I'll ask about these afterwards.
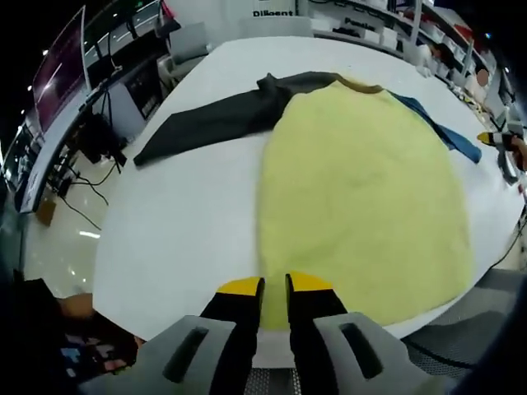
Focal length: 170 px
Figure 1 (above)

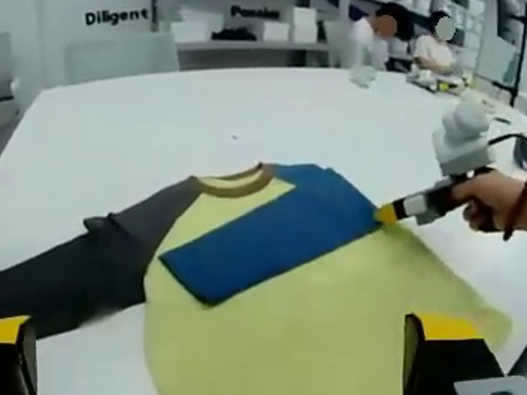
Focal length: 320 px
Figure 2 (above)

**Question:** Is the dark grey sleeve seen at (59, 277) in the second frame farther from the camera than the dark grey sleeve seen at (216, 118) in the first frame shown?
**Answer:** yes

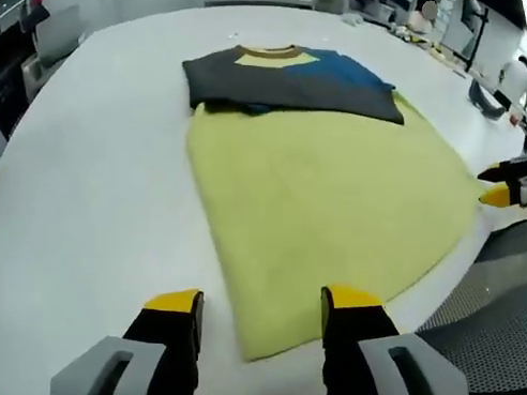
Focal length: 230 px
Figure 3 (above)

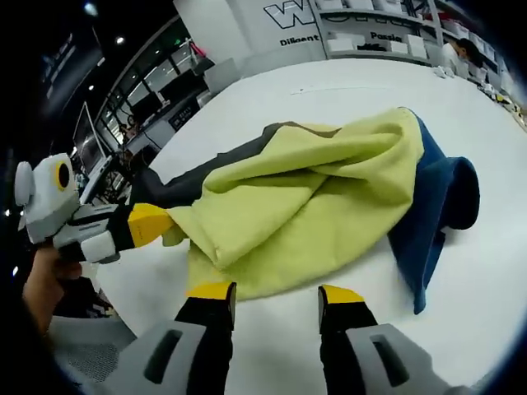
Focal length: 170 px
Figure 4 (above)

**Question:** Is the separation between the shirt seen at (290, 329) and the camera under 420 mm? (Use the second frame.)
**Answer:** yes

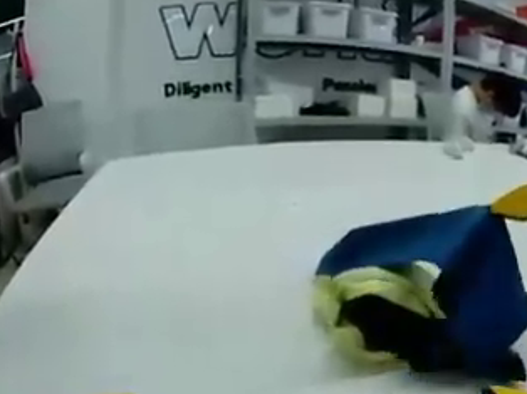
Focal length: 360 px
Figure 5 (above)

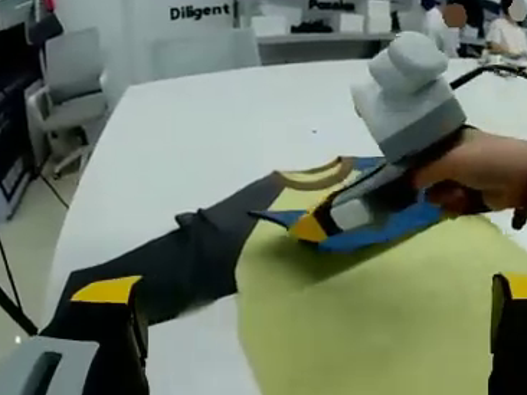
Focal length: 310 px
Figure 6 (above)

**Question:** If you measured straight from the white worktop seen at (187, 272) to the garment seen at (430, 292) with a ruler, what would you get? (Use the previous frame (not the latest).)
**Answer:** 292 mm

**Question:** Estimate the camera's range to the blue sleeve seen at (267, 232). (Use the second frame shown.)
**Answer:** 386 mm

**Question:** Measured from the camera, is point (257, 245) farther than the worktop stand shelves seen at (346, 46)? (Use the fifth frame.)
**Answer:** no

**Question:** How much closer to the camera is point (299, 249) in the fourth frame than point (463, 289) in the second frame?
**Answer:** 194 mm

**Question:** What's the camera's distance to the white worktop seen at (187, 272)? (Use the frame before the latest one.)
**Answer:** 439 mm

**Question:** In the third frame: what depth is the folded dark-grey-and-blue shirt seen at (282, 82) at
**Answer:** 279 mm

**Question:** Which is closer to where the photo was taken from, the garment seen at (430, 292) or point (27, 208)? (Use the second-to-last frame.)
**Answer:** the garment seen at (430, 292)

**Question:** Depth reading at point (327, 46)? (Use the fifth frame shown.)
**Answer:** 2523 mm

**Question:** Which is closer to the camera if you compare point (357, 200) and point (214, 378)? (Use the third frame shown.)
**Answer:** point (214, 378)

